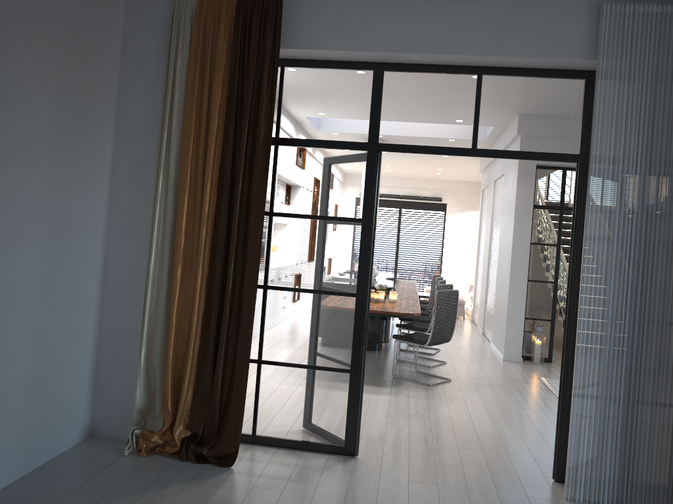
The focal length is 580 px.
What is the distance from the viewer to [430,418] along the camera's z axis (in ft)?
16.4

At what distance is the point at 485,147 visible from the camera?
12.8ft

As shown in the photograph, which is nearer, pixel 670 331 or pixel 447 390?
pixel 670 331

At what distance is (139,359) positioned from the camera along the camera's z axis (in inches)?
150

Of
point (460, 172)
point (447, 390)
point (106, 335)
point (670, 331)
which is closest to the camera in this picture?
point (670, 331)

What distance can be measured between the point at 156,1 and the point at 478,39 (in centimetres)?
217

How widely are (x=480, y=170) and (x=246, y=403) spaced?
9.03 metres

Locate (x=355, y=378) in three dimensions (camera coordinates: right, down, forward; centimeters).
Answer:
(13, 97, 397)

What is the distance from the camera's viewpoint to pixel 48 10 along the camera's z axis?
10.5 feet

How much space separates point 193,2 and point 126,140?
3.39 feet

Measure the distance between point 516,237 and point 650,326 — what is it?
449cm

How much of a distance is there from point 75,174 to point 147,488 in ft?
6.24

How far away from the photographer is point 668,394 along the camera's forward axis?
348 centimetres

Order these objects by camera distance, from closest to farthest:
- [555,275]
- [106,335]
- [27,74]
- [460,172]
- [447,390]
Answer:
[27,74]
[106,335]
[447,390]
[555,275]
[460,172]

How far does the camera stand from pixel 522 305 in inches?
311

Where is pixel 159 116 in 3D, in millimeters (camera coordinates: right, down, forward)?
(-1203, -818, 3956)

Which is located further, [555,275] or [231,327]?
[555,275]

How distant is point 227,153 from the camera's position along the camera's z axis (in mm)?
3789

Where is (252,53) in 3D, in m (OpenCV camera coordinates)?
(-0.54, -1.18, 3.76)

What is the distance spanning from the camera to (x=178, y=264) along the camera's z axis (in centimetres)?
379

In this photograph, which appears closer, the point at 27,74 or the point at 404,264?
the point at 27,74

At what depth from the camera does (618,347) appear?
11.6 feet

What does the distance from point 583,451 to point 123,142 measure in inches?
141
